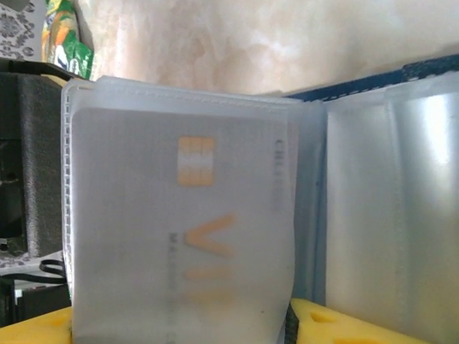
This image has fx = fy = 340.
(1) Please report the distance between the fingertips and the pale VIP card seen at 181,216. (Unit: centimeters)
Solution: That's about 4 centimeters.
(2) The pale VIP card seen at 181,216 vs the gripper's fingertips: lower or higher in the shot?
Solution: The pale VIP card seen at 181,216 is higher in the shot.
